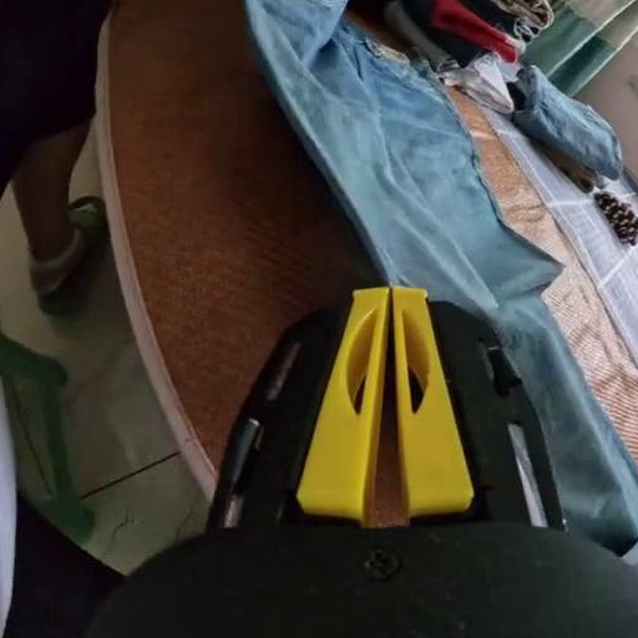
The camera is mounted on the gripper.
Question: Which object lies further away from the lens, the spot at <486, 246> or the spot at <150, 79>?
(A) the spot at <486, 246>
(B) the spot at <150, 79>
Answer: A

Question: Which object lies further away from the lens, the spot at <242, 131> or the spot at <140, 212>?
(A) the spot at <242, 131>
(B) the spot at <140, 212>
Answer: A

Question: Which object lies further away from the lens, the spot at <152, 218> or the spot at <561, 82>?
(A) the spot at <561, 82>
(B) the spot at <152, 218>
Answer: A

